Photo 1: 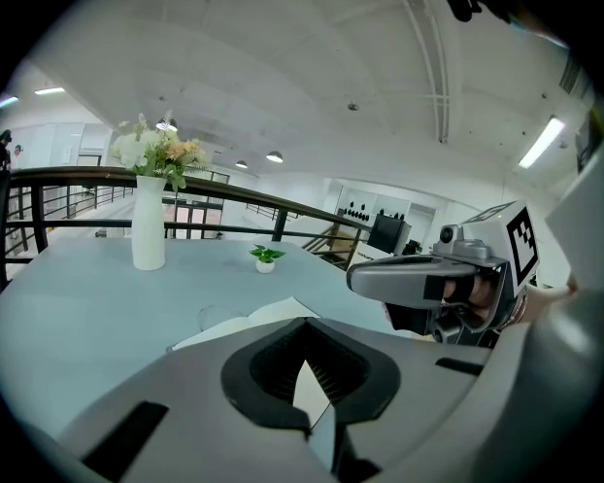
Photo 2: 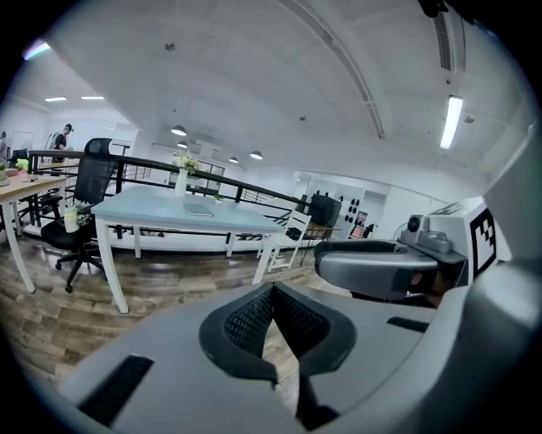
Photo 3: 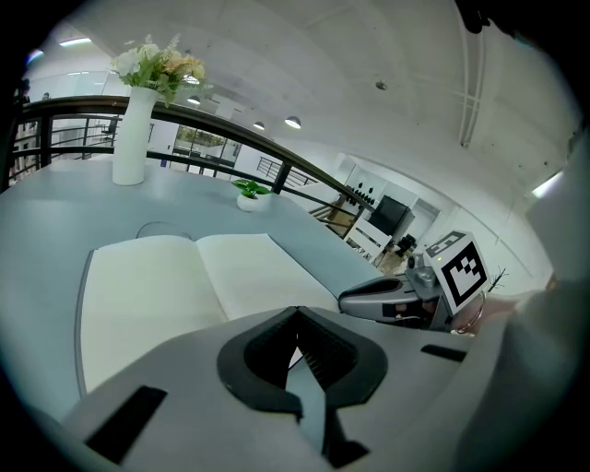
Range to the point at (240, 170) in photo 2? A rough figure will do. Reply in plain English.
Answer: The depth is 6.39 m.
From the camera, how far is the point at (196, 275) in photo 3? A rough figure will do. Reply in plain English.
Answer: 0.15 m from the camera.
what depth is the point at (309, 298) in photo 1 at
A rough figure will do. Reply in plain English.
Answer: Its depth is about 0.41 m.
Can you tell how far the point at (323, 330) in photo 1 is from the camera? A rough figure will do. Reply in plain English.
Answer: Roughly 0.08 m from the viewpoint.
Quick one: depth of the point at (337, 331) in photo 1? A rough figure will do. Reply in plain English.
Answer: Its depth is about 0.08 m.
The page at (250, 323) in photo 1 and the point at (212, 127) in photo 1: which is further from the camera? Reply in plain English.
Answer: Looks like the point at (212, 127) in photo 1.
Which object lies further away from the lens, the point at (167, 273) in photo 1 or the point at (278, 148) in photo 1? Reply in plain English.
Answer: Farther: the point at (278, 148) in photo 1
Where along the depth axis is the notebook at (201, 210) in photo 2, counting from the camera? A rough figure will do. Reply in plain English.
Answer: Looks like 0.76 m.
